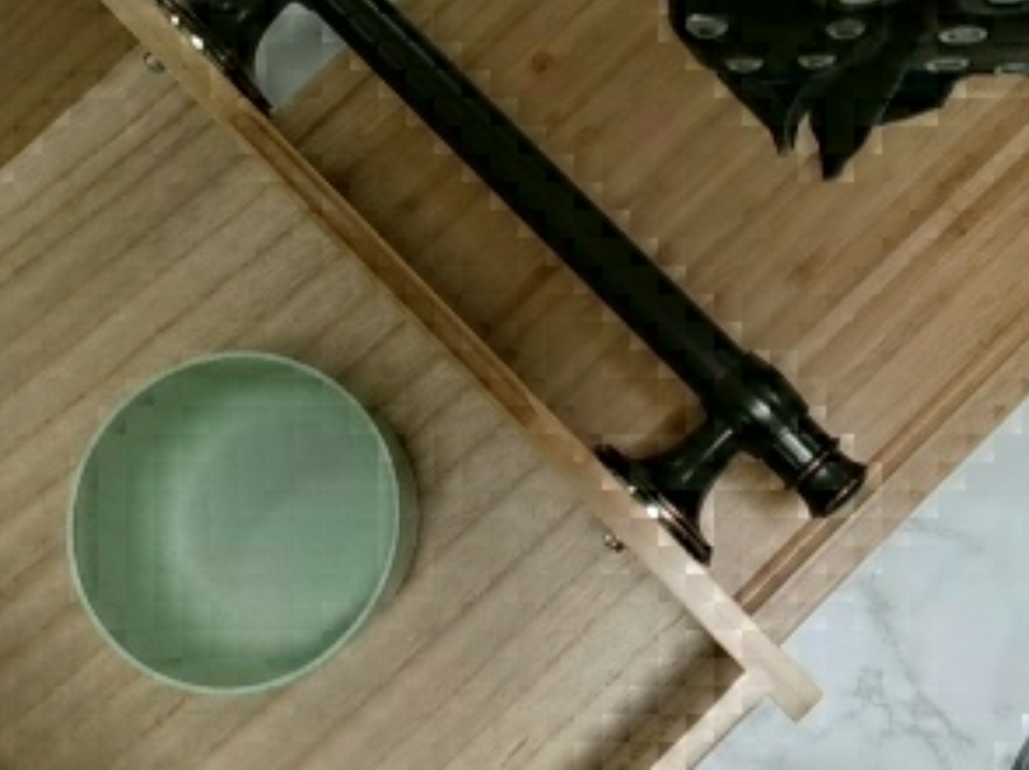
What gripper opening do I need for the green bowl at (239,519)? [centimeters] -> about 11.5 centimeters
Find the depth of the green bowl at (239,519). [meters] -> about 0.404 meters
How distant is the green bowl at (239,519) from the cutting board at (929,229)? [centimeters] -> about 29.1 centimeters
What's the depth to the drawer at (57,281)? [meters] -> about 0.428 meters
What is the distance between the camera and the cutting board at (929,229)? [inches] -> about 17.1 inches
